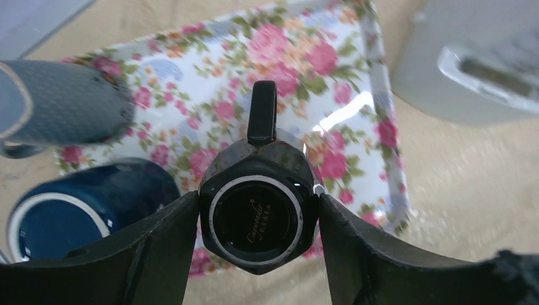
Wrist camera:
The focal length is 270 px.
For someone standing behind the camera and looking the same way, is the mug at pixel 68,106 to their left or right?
Left

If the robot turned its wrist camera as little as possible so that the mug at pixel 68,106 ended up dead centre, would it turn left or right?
Left

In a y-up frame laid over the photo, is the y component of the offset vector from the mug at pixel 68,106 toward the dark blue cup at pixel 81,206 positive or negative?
Negative

